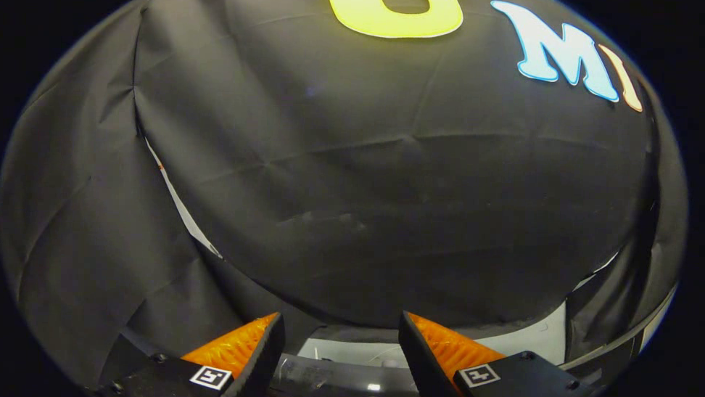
which is deeper the point at 235,121 or the point at 297,186 Answer: point at 297,186
Need the closer of the point at 508,111 and the point at 412,222 to the camera. Answer: point at 508,111
Is the point at 481,334 or the point at 225,93 the nearer one? Answer: point at 225,93
Say how far the point at 235,121 is from the point at 508,111. (in inches) Answer: 23.1
the depth at the point at 519,147? (in inches) Answer: 17.0
